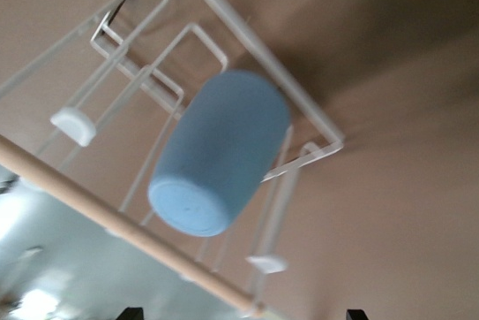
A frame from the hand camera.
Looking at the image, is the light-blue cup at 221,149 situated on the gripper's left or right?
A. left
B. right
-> A.
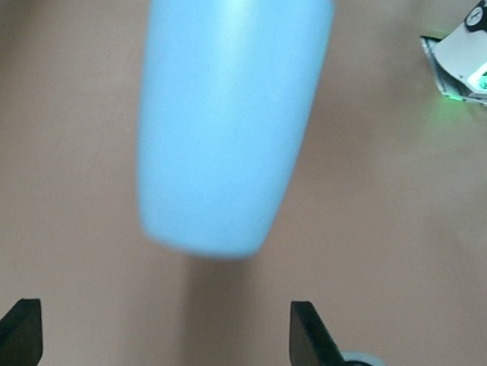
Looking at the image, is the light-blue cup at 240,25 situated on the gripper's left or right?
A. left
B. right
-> B.
